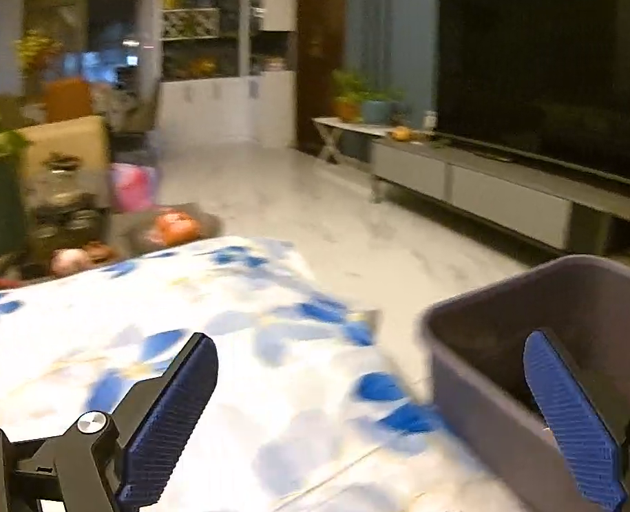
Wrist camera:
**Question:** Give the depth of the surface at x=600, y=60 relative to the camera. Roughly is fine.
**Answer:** Approx. 1.21 meters

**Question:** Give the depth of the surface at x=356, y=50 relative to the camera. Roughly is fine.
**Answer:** Approx. 3.09 meters

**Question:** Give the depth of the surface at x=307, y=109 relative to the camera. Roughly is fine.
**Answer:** Approx. 4.16 meters

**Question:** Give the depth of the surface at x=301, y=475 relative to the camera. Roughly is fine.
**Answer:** Approx. 0.19 meters

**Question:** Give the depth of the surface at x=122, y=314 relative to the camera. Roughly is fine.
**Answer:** Approx. 0.34 meters

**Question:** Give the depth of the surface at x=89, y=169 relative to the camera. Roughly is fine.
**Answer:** Approx. 1.88 meters

